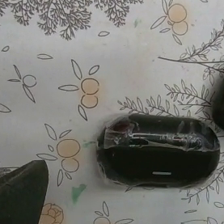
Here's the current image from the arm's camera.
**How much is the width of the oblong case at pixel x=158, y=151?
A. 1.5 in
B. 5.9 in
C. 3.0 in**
A

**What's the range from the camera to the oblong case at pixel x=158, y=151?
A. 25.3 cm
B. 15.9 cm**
B

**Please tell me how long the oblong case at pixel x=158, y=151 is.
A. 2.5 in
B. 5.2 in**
A

